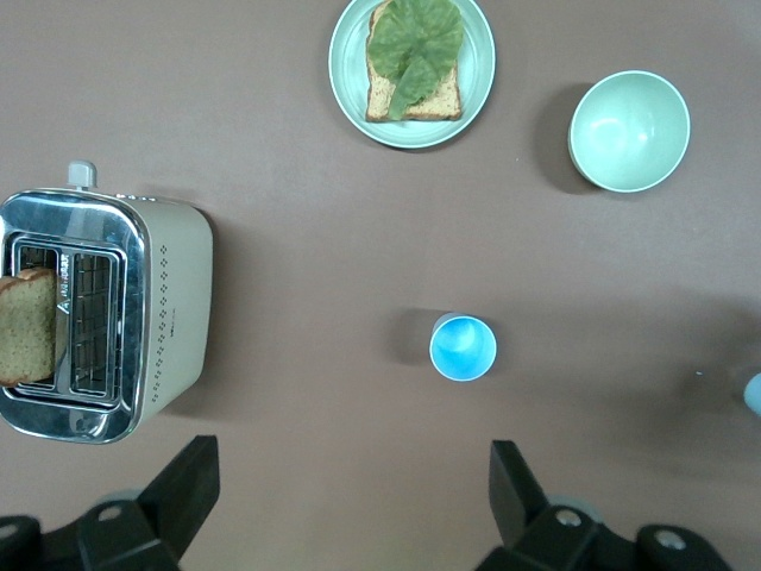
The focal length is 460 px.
### When the toaster is spotted before the light-blue cup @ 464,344 during a straight side-to-side glance across the photo, toward which side, right or left, is the glance moving?
right

### For someone being photographed and looking back at this camera, is the green bowl @ 630,124 on their left or right?
left

### To line the light-blue cup up horizontally with the toaster in the image, which way should it not slide, left or right?
right

### If the green bowl @ 630,124 gets towed away from the middle of the image, which side goes first, left or right?
right

